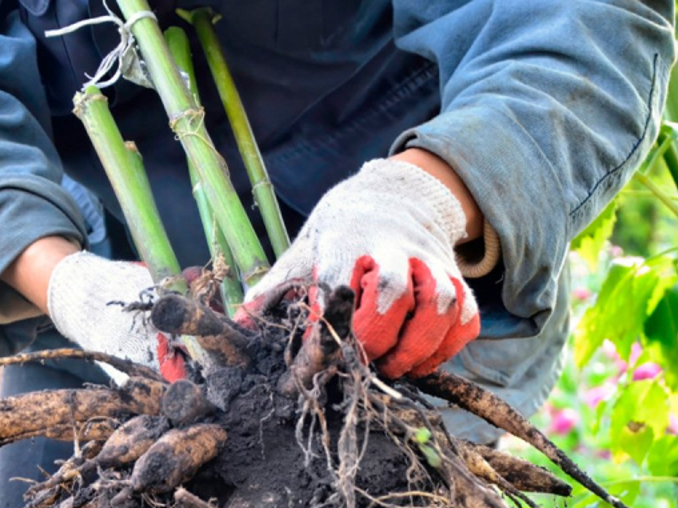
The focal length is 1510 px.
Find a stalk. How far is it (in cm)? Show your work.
Location: (195, 186)
Opposite edges: (174, 28), (232, 311)
Size in pixels = √((232 - 174)² + (311 - 28)²) = 289 px
Actual size ≈ 19.7 cm
Distance from the camera = focal length × actual size / size in pixels = 1510 × 19.7 / 289 = 102.9 cm
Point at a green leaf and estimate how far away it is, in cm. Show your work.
Location: (670, 332)
Opposite edges: (669, 288), (673, 388)
Size in pixels = √((673 - 669)² + (388 - 288)²) = 100 px
Actual size ≈ 8.0 cm
Distance from the camera = focal length × actual size / size in pixels = 1510 × 8.0 / 100 = 120.8 cm
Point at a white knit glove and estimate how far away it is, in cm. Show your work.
Location: (389, 266)
Opposite edges: (335, 186), (447, 356)
Size in pixels = √((447 - 335)² + (356 - 186)²) = 204 px
Actual size ≈ 12.3 cm
Distance from the camera = focal length × actual size / size in pixels = 1510 × 12.3 / 204 = 91.0 cm
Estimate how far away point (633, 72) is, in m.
1.001
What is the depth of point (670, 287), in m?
1.193
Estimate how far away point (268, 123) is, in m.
1.160
